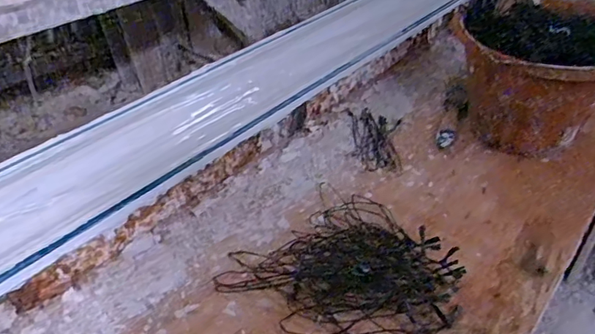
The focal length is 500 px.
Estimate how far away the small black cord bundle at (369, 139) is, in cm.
75.3
